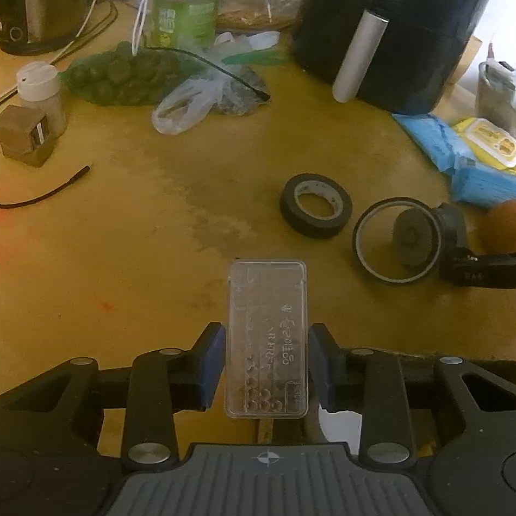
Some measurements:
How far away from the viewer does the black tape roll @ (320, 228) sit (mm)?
~386 mm
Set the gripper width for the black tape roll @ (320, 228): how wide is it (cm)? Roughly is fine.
~7 cm
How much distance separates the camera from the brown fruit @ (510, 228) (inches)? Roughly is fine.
~16 in
